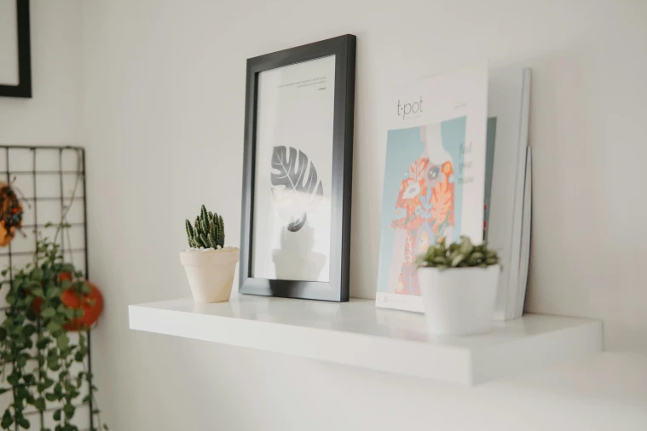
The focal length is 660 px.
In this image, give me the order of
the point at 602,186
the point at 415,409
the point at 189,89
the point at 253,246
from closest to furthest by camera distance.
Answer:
the point at 602,186 < the point at 415,409 < the point at 253,246 < the point at 189,89

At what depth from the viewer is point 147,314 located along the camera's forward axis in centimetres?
116

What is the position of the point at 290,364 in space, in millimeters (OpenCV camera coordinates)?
(-65, 294, 1308)

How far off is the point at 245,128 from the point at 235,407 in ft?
1.98

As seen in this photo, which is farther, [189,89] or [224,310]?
[189,89]

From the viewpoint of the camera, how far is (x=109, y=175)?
6.00ft

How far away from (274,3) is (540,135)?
652 millimetres

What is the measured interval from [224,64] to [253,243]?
0.42 meters

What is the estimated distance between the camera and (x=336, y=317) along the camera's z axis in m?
0.97

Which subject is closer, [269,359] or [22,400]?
[269,359]

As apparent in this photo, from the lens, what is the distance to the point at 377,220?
1156 mm

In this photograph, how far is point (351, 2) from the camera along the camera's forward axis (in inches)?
46.7

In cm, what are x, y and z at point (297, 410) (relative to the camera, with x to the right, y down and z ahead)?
(-5, 38, 129)

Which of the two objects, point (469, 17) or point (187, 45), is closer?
point (469, 17)

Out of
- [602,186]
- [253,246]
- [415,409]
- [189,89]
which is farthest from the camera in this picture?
[189,89]

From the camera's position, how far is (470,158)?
90 centimetres

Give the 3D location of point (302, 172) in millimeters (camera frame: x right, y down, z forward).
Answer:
(-40, -80, 1234)

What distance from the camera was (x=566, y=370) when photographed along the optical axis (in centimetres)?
90

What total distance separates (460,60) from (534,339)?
0.46 metres

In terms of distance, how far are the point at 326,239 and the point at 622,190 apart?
1.68ft

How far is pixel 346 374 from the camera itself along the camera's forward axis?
120cm

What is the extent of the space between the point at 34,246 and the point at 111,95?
1.54 ft

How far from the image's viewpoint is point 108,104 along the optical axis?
1826 millimetres
